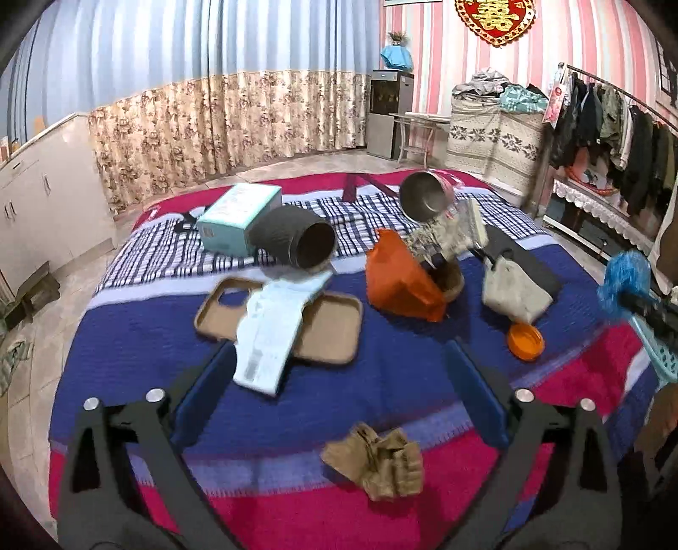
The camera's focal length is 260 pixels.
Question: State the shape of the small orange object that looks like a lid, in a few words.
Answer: Round, like a disc

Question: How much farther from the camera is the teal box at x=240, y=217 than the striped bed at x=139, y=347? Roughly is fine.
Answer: Around 97 mm.

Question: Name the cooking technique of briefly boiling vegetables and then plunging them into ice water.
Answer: Blanching

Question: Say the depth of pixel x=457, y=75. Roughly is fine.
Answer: Around 1861 mm.

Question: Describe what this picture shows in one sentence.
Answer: A two-fingered gripper reaches over a bed with a striped blue and red cover, on which assorted household items are scattered, in a room with long curtains and a rack of clothes.

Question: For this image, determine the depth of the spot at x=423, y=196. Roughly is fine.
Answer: Around 356 mm.

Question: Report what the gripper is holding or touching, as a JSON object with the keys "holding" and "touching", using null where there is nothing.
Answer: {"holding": null, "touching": null}

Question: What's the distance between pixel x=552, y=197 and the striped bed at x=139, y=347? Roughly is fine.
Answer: Around 2342 mm.

